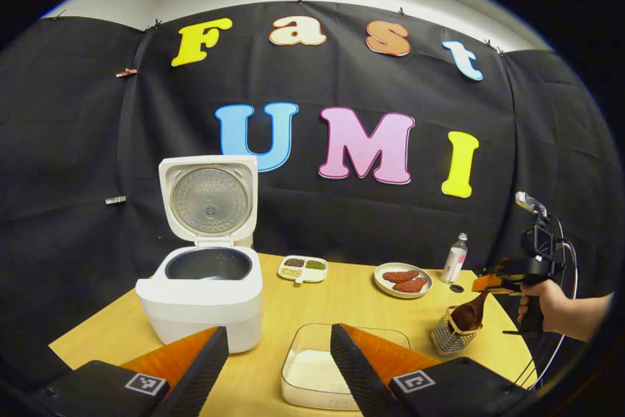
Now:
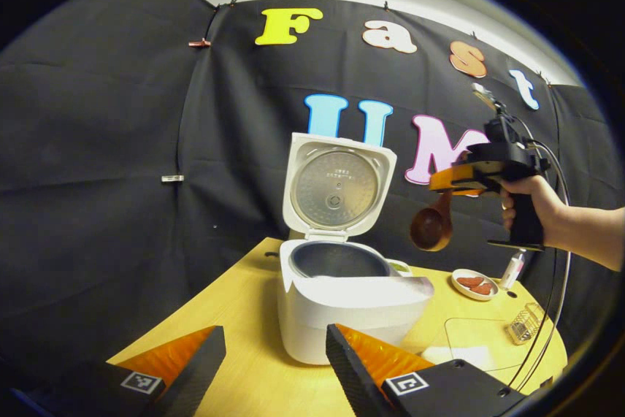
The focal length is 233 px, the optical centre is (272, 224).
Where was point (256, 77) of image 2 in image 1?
[174, 97]
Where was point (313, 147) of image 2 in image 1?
[178, 169]
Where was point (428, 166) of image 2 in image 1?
[342, 158]
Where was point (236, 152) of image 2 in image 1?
hidden
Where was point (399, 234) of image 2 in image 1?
[316, 231]
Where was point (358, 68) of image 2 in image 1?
[264, 71]
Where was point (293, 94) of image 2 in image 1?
[205, 109]
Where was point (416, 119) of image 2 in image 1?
[325, 113]
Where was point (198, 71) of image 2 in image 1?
[127, 99]
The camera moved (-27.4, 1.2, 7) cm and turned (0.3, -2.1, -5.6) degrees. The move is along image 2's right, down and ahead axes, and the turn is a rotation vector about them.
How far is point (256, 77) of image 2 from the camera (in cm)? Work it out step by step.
Same point in image 1: (174, 97)
Lens distortion: too large to triangulate
Depth by eye ≈ 77.4 cm
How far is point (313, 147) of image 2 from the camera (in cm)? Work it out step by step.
Same point in image 1: (178, 169)
Lens distortion: too large to triangulate
Depth by eye ≈ 44.5 cm
